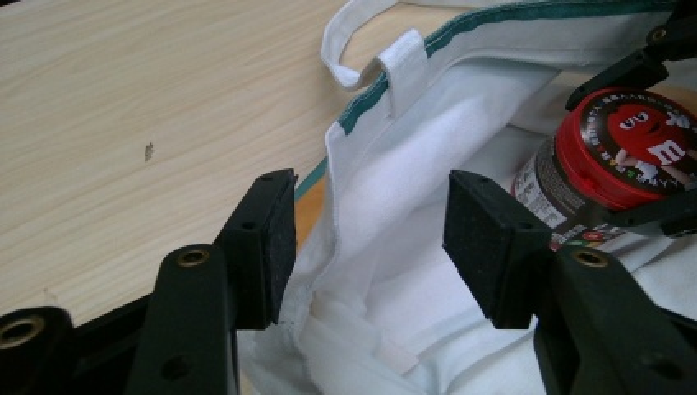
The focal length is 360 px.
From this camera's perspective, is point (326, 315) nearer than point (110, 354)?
No

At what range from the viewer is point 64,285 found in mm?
208

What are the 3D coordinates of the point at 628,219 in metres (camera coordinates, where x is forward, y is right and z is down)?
(0.161, 0.128, 0.010)

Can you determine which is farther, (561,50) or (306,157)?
(306,157)

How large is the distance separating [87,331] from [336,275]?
0.422 feet

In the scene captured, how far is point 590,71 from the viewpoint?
0.204 meters

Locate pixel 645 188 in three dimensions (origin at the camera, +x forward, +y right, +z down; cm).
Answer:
(15.4, 12.9, -0.4)

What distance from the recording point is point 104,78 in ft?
0.912

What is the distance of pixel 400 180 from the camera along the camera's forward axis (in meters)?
0.170

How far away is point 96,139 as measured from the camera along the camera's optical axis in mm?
253

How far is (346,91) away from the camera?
274 mm

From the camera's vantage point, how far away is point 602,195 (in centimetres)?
16.3

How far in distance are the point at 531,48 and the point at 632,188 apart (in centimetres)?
8.6

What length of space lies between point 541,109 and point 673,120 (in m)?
0.082

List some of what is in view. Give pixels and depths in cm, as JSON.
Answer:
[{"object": "bag", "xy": [459, 130], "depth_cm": 18.7}]

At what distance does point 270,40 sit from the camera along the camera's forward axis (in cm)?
29.8

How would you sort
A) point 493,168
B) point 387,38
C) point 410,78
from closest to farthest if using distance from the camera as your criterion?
point 410,78 < point 493,168 < point 387,38

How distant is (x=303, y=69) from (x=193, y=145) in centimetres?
10.3
